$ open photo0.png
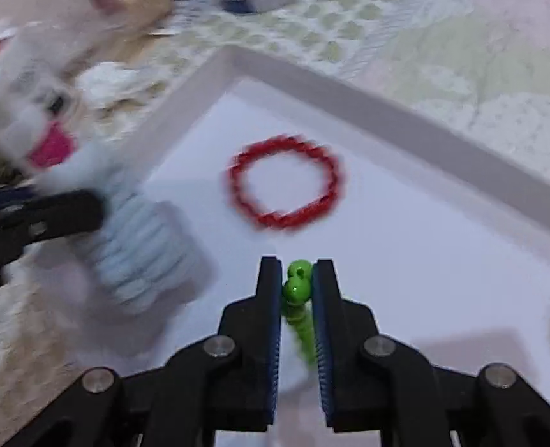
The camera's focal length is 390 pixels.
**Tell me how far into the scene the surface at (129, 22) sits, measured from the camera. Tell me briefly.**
I'd estimate 0.314 m.

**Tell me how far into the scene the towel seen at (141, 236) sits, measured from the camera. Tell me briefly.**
Estimated at 0.183 m.

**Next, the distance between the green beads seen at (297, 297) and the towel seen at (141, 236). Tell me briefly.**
roughly 0.095 m

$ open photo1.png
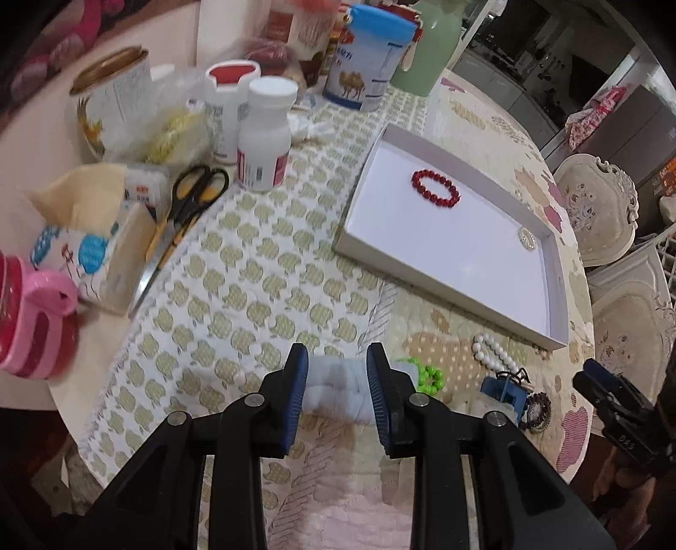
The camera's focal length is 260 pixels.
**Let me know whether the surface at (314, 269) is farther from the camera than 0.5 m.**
no

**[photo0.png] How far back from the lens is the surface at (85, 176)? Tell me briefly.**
Close to 0.170 m.

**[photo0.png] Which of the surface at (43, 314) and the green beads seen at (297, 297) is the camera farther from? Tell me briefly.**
It's the surface at (43, 314).

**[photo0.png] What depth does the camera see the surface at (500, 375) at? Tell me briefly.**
Looks like 0.067 m.

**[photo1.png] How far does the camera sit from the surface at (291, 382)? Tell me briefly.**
Estimated at 0.086 m.

